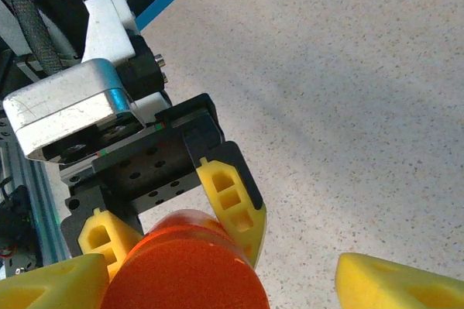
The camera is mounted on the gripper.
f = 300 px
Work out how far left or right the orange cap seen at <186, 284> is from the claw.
left: 0.010 metres
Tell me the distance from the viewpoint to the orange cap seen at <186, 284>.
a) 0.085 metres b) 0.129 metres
a
